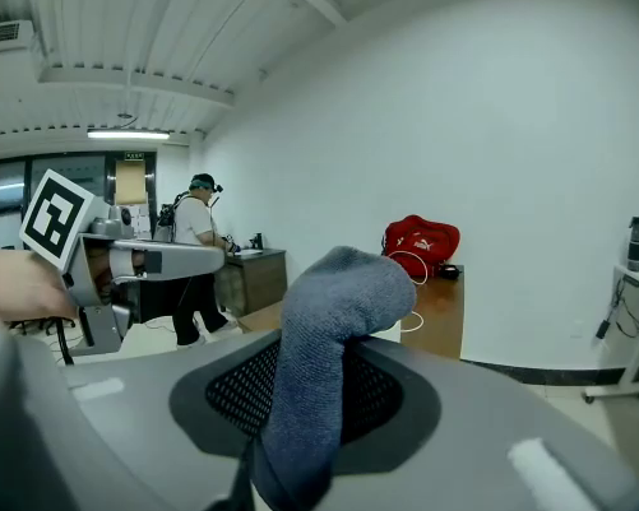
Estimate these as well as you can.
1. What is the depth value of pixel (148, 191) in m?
around 2.89 metres
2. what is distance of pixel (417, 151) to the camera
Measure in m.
around 0.98 metres
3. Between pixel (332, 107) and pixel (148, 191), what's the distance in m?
around 3.84 metres
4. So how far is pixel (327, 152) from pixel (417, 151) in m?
around 0.69 metres
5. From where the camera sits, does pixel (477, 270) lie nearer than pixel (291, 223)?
yes
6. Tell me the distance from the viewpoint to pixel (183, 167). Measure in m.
around 3.16 metres
